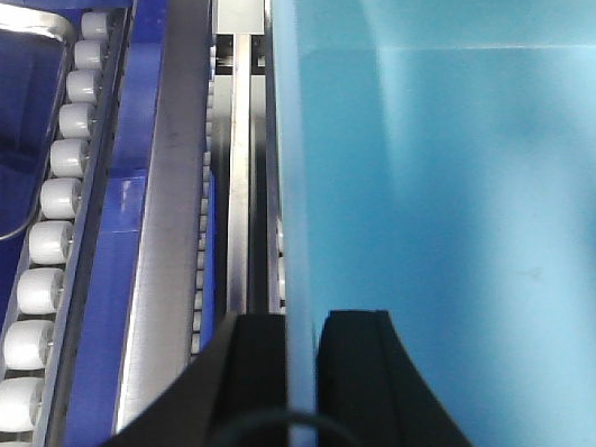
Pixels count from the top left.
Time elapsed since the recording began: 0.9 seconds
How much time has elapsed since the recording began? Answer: The elapsed time is 0.9 seconds.
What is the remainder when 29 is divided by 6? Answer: Five.
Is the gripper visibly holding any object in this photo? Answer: No object is visibly held.
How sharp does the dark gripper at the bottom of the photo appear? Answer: Somewhat blurred and out of focus.
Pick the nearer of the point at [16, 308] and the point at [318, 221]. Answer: The point at [318, 221]
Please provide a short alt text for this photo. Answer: A dark gripper is positioned over the edge of a light blue container beside a row of white rollers.
